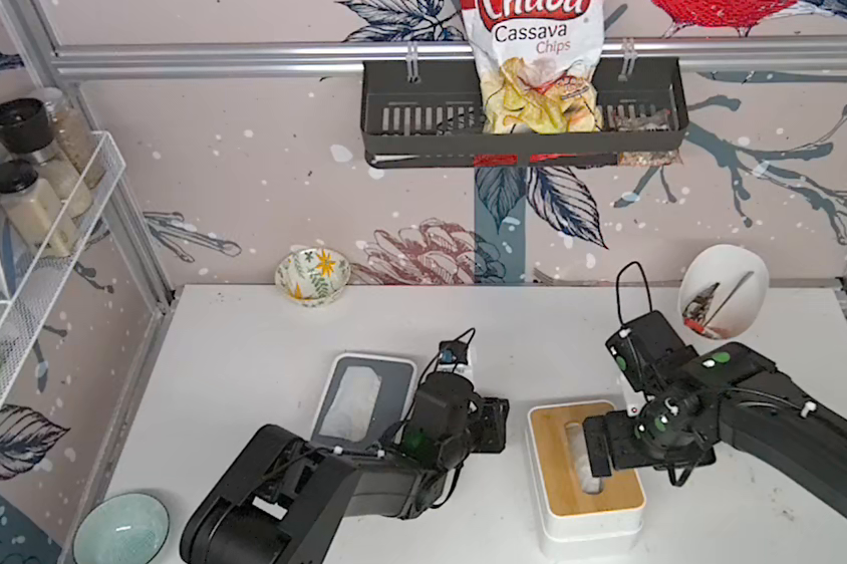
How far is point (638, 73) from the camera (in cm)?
93.1
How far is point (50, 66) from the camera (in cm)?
92.5
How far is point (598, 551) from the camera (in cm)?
91.8
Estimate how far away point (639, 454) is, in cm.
78.1
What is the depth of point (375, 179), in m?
1.130
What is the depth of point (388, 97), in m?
0.953
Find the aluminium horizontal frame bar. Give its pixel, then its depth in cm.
(789, 55), 96.1 cm
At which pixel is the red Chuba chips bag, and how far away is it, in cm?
(535, 2), 81.2 cm
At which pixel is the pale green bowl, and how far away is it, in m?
(117, 537), 0.922 m
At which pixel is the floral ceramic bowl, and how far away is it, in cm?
(310, 276), 122.3 cm
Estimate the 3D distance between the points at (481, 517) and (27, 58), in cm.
81.6
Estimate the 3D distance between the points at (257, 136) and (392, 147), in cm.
26.5
